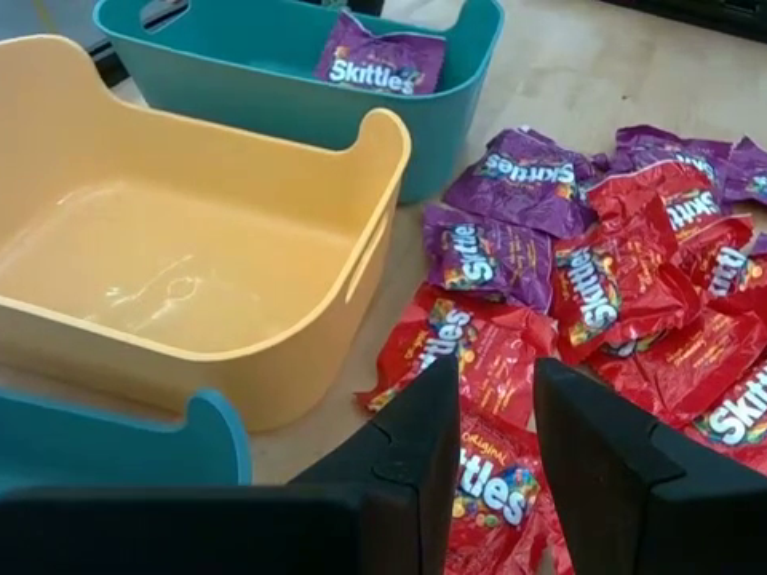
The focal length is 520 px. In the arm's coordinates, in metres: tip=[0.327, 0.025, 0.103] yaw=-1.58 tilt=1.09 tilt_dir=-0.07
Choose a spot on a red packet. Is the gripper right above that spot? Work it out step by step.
Red packet: at (496, 334)
Where the gripper would land: (453, 539)
Error right in the picture ≈ 0.019 m
Error up in the picture ≈ 0.089 m
Picture right, in the arm's axes = (cos(yaw), sin(yaw)) = (cos(-1.58), sin(-1.58)) = (-0.009, -1.000)
Picture up, in the arm's axes = (-sin(yaw), cos(yaw)) = (1.000, -0.009)
Move = error right × picture right + error up × picture up = 0.019 × (-0.009, -1.000) + 0.089 × (1.000, -0.009) = (0.089, -0.020) m
Goal = tip + move = (0.327, 0.025) + (0.089, -0.020) = (0.416, 0.005) m
Length of the move = √(0.089² + (-0.020)²) = 0.091 m
Lined up (within 0.02 m)? 0.091 ≥ 0.02, so no
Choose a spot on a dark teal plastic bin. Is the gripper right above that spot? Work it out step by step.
Dark teal plastic bin: at (219, 66)
Where the gripper would land: (453, 539)
Error right in the picture ≈ -0.121 m
Error up in the picture ≈ 0.186 m
Picture right, in the arm's axes = (cos(yaw), sin(yaw)) = (cos(-1.58), sin(-1.58)) = (-0.009, -1.000)
Picture up, in the arm's axes = (-sin(yaw), cos(yaw)) = (1.000, -0.009)
Move = error right × picture right + error up × picture up = -0.121 × (-0.009, -1.000) + 0.186 × (1.000, -0.009) = (0.187, 0.119) m
Goal = tip + move = (0.327, 0.025) + (0.187, 0.119) = (0.514, 0.144) m
Length of the move = √(0.187² + 0.119²) = 0.222 m
Lined up (within 0.02 m)? 0.222 ≥ 0.02, so no
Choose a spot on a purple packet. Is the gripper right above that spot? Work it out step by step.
Purple packet: at (390, 63)
Where the gripper would land: (453, 539)
Error right in the picture ≈ -0.048 m
Error up in the picture ≈ 0.290 m
Picture right, in the arm's axes = (cos(yaw), sin(yaw)) = (cos(-1.58), sin(-1.58)) = (-0.009, -1.000)
Picture up, in the arm's axes = (-sin(yaw), cos(yaw)) = (1.000, -0.009)
Move = error right × picture right + error up × picture up = -0.048 × (-0.009, -1.000) + 0.290 × (1.000, -0.009) = (0.290, 0.045) m
Goal = tip + move = (0.327, 0.025) + (0.290, 0.045) = (0.617, 0.070) m
Length of the move = √(0.290² + 0.045²) = 0.293 m
Lined up (within 0.02 m)? 0.293 ≥ 0.02, so no
